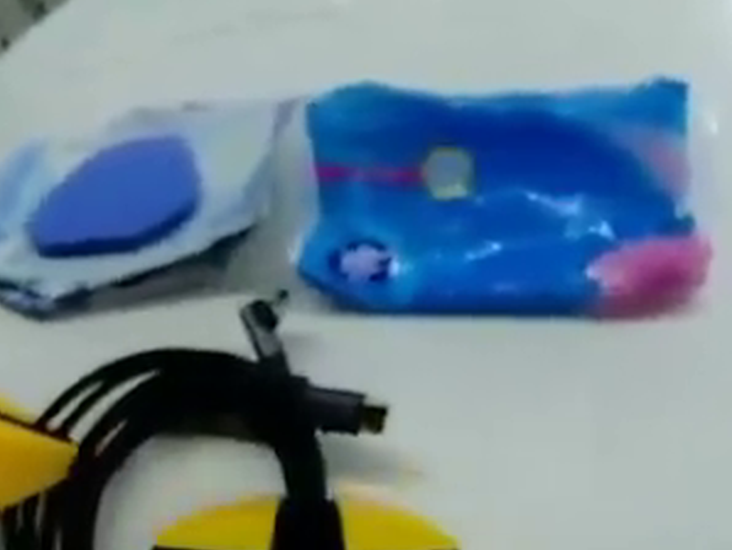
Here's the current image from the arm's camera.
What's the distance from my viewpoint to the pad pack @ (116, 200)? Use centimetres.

I'd estimate 22.1 centimetres.

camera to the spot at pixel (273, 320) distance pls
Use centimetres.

I'd estimate 15.0 centimetres.

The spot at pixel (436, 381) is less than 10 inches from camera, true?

yep

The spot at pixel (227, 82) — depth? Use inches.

12.0 inches, roughly.

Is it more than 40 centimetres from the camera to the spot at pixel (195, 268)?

nope

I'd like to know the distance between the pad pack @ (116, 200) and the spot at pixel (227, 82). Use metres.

I get 0.124 metres.

